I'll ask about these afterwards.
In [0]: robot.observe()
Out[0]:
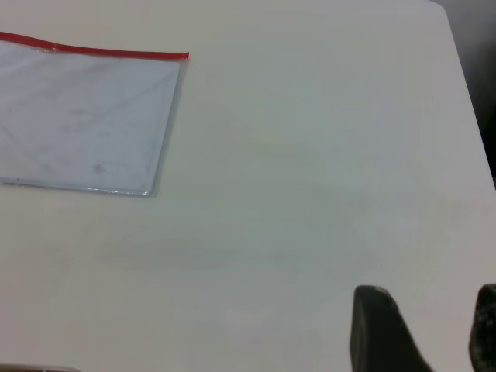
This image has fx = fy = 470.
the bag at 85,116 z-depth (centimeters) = 59.6
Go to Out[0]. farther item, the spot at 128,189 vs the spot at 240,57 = spot at 240,57
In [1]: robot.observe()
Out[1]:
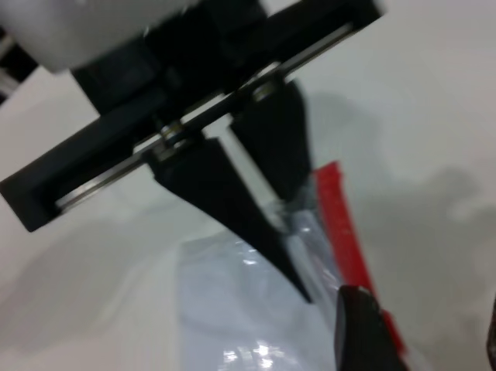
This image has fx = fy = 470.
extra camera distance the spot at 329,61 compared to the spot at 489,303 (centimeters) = 13.2
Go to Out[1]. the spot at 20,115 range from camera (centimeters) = 63.1
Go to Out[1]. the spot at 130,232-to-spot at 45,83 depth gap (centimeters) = 22.4
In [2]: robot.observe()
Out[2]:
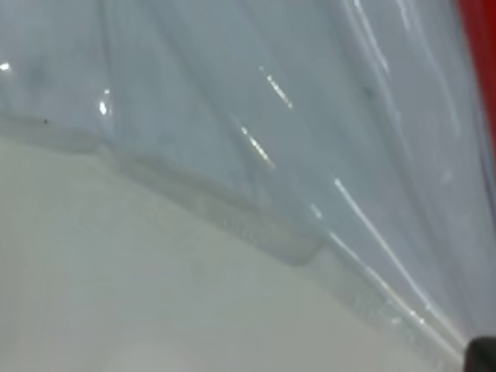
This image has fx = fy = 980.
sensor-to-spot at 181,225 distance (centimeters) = 23.0
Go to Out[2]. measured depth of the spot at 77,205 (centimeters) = 24.1
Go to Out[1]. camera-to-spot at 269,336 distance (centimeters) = 28.8
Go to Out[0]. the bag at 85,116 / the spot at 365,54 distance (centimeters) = 38.5
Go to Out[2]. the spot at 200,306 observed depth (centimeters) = 22.6
